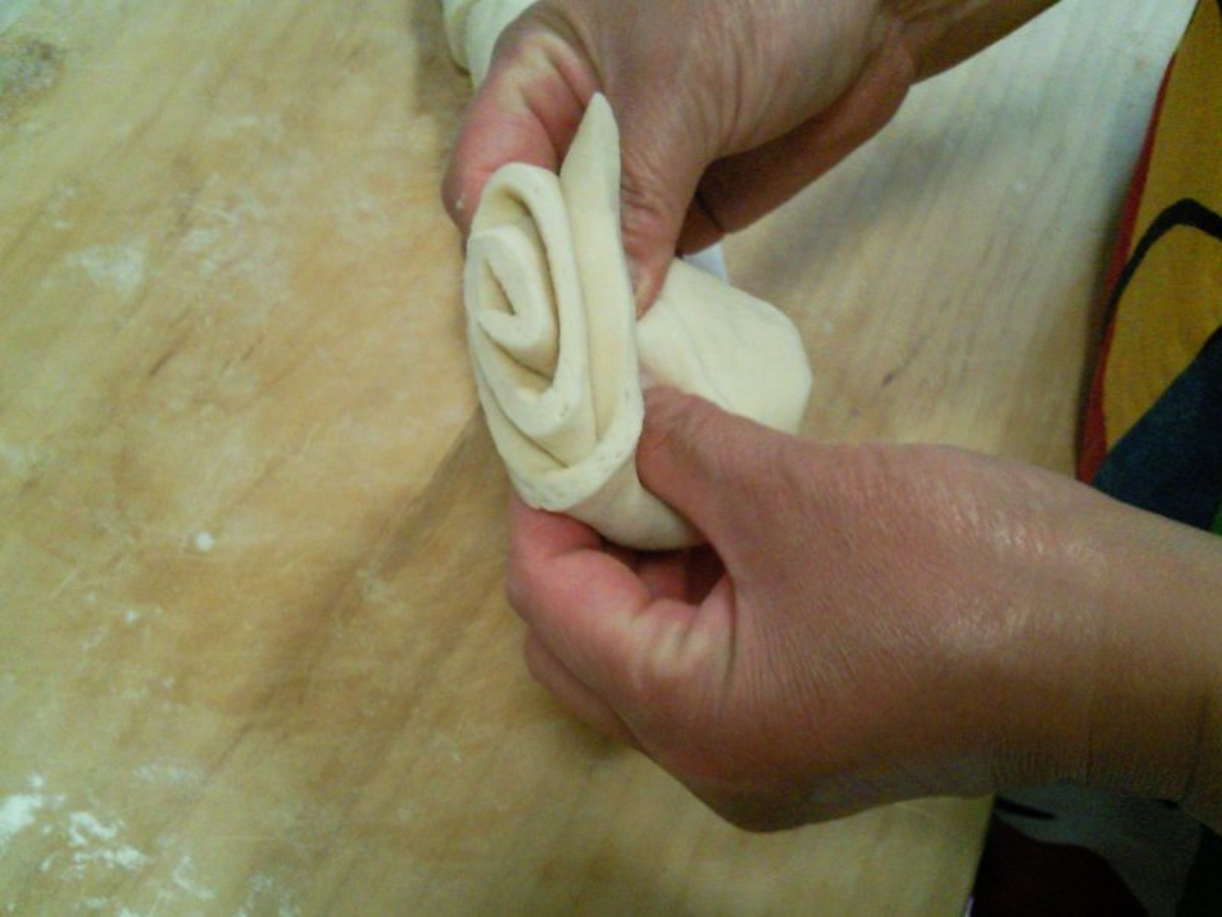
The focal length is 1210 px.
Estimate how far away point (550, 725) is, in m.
0.326
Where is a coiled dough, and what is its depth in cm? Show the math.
Location: (602, 346)
Edge pixels: (517, 165), (697, 541)
Size in the image = sqrt((697 - 517)^2 + (541 - 165)^2) = 417 px
Physical size ≈ 9.5 cm
Distance from the camera = focal length * physical size / size in the image = 1210 * 9.5 / 417 = 27.6 cm
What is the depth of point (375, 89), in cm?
38.8
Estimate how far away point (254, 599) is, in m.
0.332
